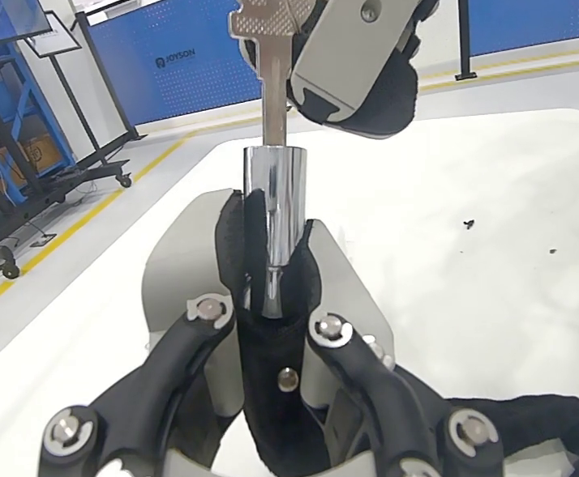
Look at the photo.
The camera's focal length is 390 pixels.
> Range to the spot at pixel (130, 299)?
37.4 centimeters.
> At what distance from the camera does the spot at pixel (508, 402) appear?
21.4 centimeters.
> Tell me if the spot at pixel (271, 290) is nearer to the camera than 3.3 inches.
Nope.
